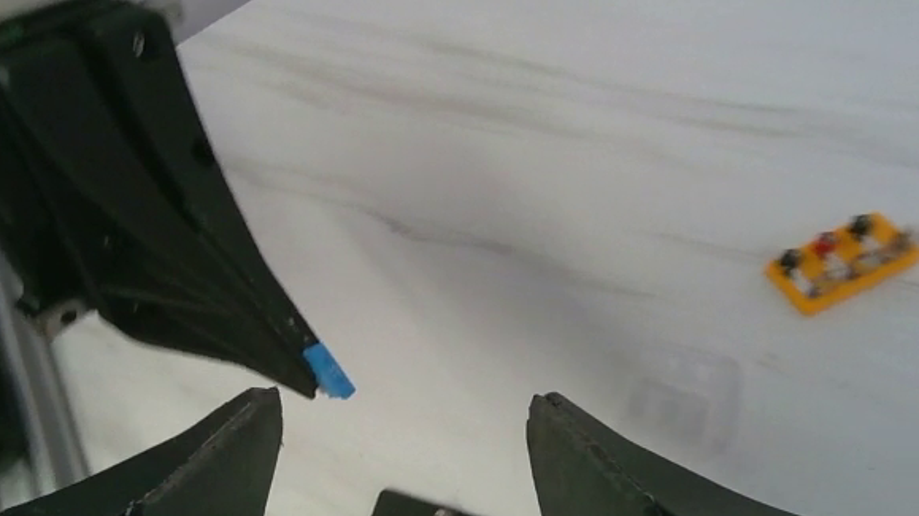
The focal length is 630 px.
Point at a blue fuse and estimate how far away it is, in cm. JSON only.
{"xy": [332, 378], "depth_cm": 20.0}
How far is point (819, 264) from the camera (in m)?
0.37
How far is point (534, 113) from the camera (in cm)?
49.7
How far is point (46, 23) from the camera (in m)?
0.17
